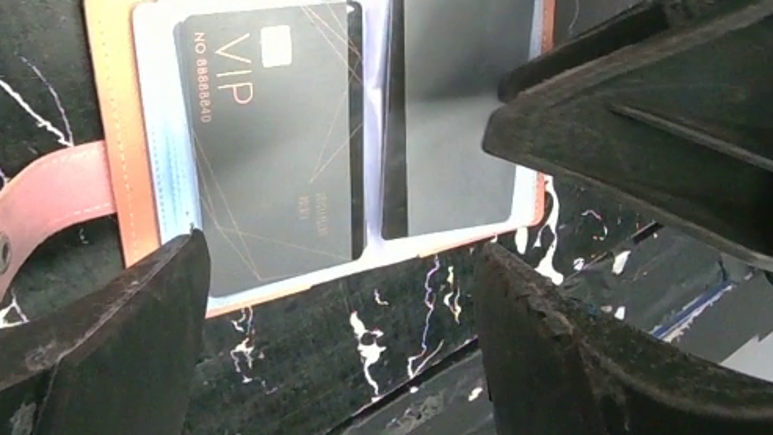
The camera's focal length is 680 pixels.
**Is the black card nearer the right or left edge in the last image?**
Left.

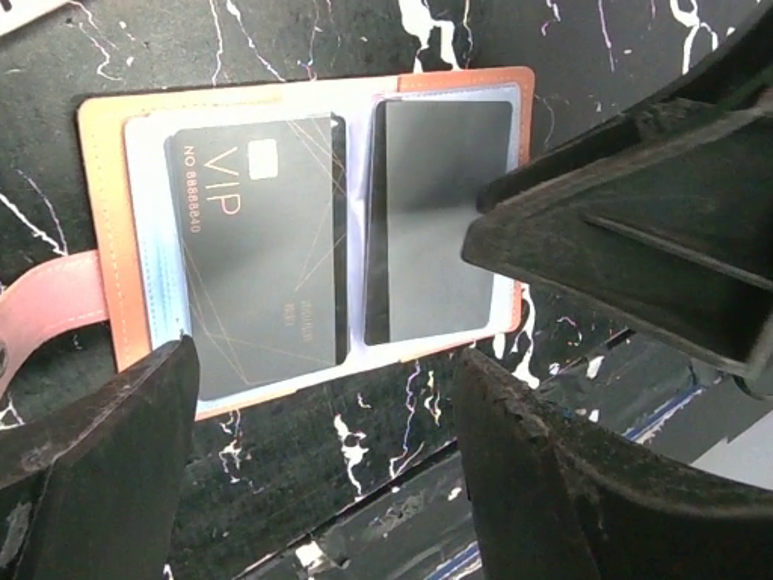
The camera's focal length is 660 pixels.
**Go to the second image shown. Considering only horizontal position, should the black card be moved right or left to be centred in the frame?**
Right.

